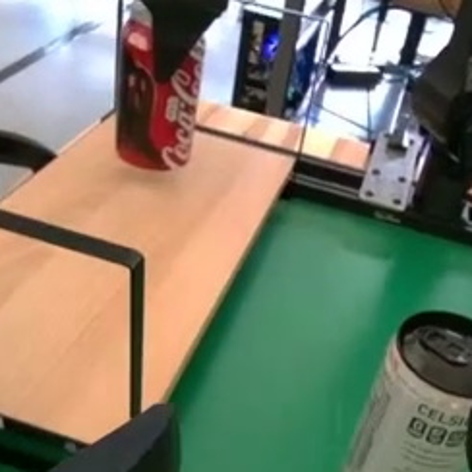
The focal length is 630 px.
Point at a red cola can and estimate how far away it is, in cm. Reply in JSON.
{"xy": [155, 105], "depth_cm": 48.8}
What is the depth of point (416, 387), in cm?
27.3
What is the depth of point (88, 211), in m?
0.517
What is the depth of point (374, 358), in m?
0.517
